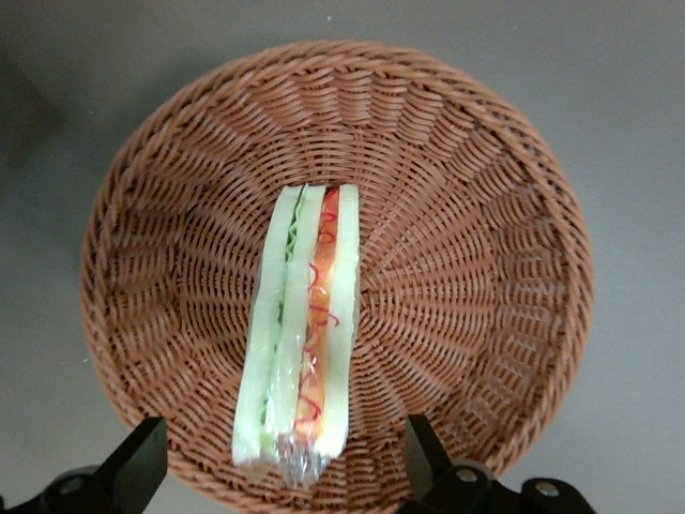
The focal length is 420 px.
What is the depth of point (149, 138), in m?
0.223
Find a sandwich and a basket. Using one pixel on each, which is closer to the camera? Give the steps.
Sandwich: pixel (300, 333), depth ~ 19.7 cm
Basket: pixel (471, 214), depth ~ 27.1 cm
Compare the depths: 19.7 < 27.1
Answer: sandwich
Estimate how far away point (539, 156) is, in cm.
22.8
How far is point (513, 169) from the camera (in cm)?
23.7
